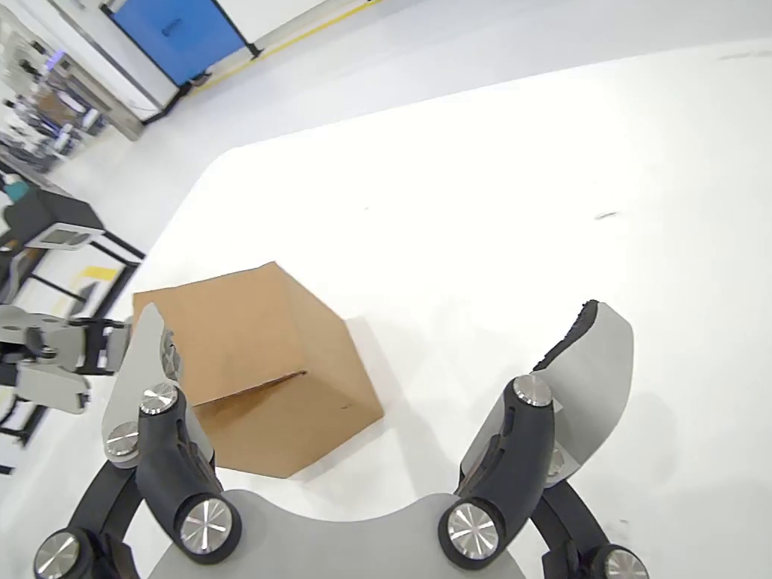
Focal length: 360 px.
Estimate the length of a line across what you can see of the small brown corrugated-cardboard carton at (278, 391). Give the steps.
Actual size ~ 12.2 cm
Edge pixels: (217, 278), (316, 459)
Size in the image = sqrt((316 - 217)**2 + (459 - 278)**2) = 206 px
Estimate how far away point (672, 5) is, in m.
1.039
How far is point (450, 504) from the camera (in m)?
0.061
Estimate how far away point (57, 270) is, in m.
2.466
